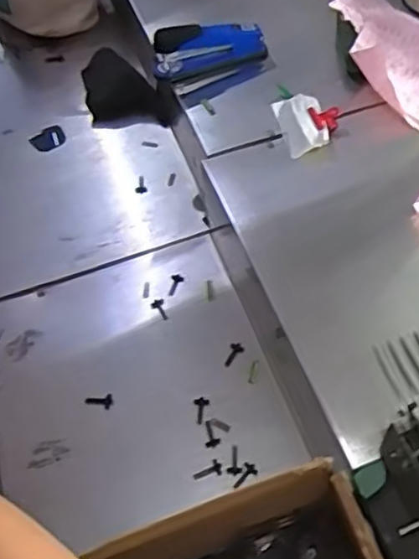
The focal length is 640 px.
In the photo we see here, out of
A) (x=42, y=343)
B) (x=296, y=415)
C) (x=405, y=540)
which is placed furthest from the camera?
(x=42, y=343)

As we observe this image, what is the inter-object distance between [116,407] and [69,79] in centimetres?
58.4

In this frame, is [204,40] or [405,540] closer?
[405,540]

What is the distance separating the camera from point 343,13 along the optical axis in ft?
2.612

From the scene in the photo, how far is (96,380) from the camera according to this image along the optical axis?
2.440 ft

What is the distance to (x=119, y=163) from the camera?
933mm

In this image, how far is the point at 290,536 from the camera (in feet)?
1.854

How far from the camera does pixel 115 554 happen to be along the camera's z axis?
524mm

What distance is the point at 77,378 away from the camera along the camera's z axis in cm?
74.9

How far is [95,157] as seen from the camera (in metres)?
0.943

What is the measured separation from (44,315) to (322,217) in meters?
0.693

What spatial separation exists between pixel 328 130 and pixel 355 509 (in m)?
0.416

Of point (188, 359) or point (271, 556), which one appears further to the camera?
point (188, 359)

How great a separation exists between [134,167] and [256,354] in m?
0.347

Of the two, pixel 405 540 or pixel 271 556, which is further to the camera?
pixel 271 556

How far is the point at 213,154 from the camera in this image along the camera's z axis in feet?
2.507

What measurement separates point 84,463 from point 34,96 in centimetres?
61.0

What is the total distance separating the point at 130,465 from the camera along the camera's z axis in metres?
0.690

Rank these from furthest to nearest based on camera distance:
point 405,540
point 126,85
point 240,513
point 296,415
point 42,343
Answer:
point 126,85
point 42,343
point 296,415
point 240,513
point 405,540

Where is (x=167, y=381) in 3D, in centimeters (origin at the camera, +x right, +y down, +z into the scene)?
(-4.5, 11.1, 73.9)

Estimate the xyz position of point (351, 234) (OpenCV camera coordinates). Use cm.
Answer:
(30.5, -9.8, 134.7)

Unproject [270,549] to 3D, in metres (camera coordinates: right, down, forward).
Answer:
(0.053, 0.224, 0.564)

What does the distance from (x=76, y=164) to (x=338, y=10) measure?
1.419 feet
